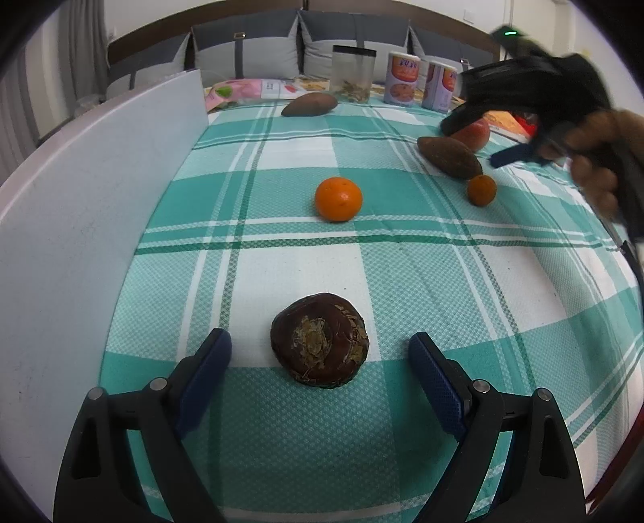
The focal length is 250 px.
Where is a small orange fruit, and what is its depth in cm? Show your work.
Pixel: (338, 196)
Edge pixels: (314, 199), (362, 199)
Size in the image = 362 - 314 = 48 px
True size ~ 3.2 cm
Distance = focal length * true size / size in the image = 250 * 3.2 / 48 = 16.7 cm
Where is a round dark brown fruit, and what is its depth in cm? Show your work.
Pixel: (318, 336)
Edge pixels: (292, 303), (351, 379)
Size in the image = sqrt((351 - 292)**2 + (379 - 303)**2) = 96 px
True size ~ 4.0 cm
Distance = focal length * true size / size in the image = 250 * 4.0 / 96 = 10.4 cm
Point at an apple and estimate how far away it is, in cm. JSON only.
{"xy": [475, 135], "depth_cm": 25.7}
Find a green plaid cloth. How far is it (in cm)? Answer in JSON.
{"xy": [519, 285], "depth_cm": 13.9}
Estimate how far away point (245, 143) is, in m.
0.261
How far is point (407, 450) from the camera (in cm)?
8.2
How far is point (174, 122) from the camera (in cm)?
19.8
